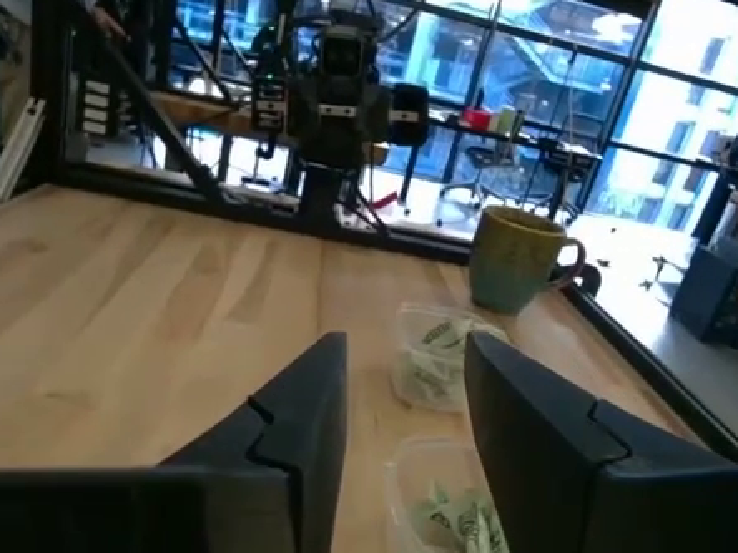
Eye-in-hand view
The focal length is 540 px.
Seen from the camera, the tubs located at 446,505 lie at a depth of 0.31 m.
The depth gap between the spot at pixel 137,268 and the farther spot at pixel 459,193 is 4.02 m.
Looking at the spot at pixel 650,75 and the spot at pixel 47,190, what sits nearer the lens is the spot at pixel 47,190.
